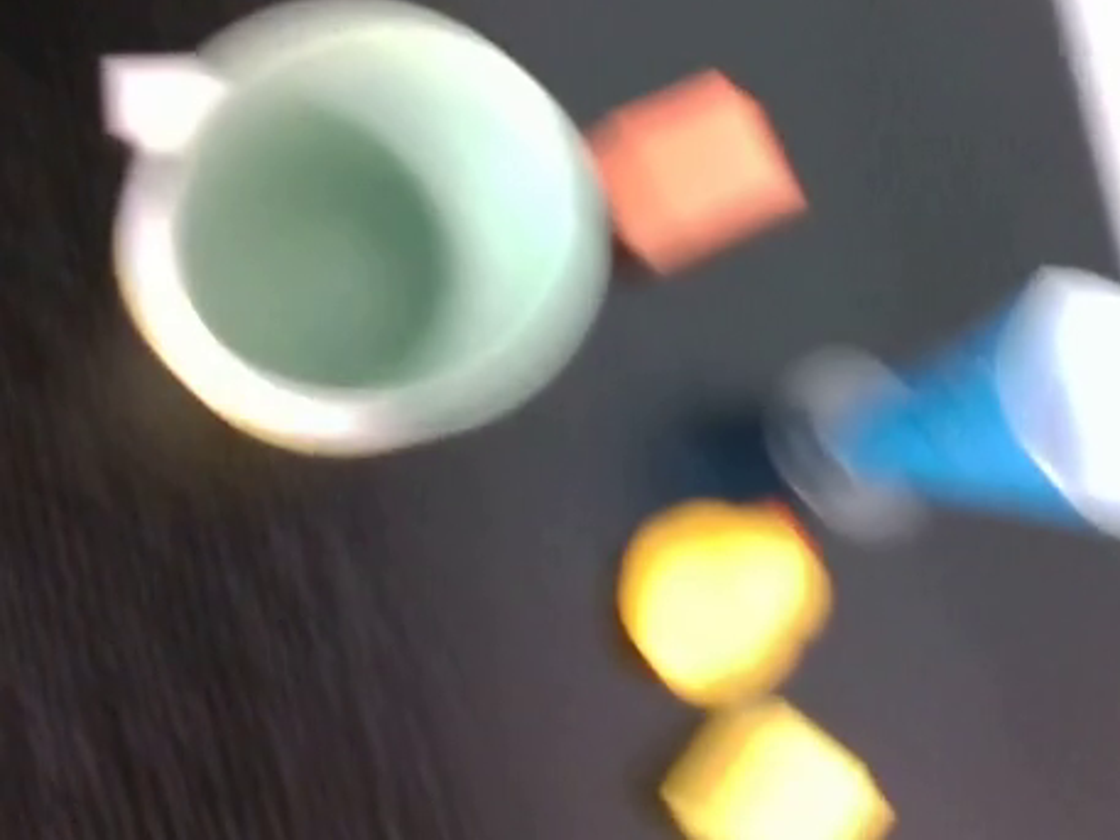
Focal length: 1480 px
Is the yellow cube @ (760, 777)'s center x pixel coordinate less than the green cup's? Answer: No.
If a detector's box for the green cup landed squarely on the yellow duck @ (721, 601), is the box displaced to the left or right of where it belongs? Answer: Right.
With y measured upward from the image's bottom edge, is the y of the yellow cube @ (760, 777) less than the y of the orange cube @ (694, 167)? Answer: Yes.
